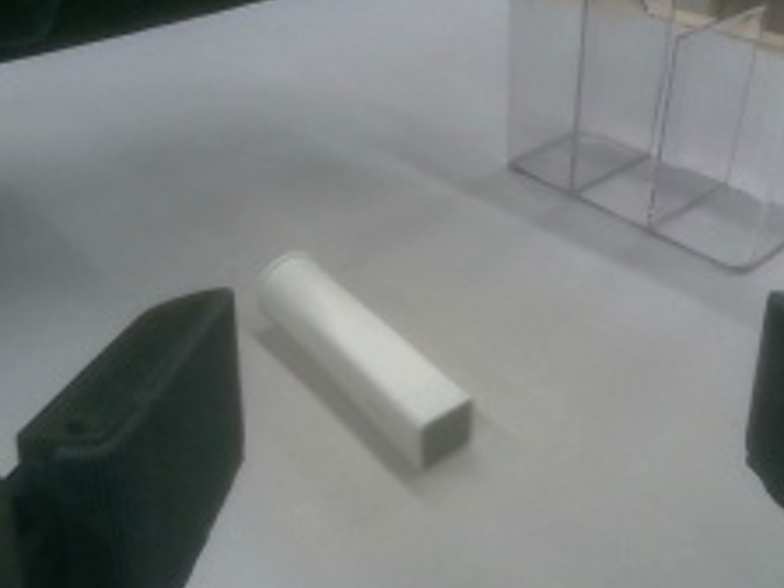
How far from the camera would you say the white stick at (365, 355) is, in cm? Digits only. 22.5
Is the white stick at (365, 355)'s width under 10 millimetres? No
